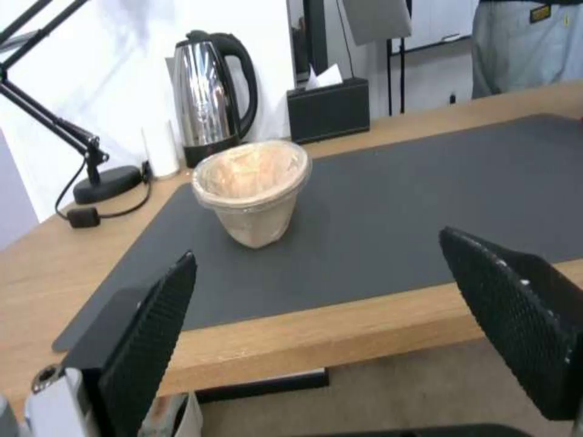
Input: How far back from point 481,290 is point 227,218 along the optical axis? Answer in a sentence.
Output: The distance from the camera to point 227,218 exceeds that to point 481,290 by 0.234 m.
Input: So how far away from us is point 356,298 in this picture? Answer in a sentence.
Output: The camera depth at point 356,298 is 0.257 m.
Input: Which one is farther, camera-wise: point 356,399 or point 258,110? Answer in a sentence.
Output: Comparing point 258,110 and point 356,399, the more distant object is point 356,399.
